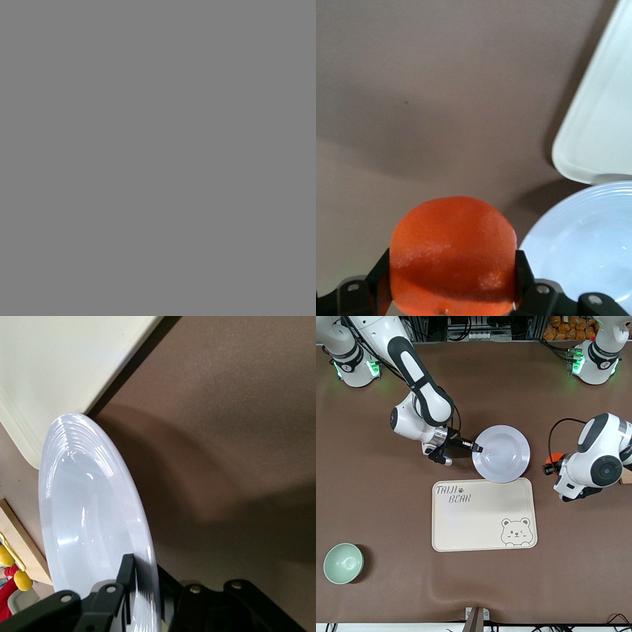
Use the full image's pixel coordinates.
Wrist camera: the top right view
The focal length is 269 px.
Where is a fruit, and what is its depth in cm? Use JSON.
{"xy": [454, 261], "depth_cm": 12.1}
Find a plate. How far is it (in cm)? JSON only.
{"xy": [607, 252], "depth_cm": 30.6}
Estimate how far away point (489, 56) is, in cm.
21.9
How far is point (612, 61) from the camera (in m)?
0.208
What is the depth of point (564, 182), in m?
0.278
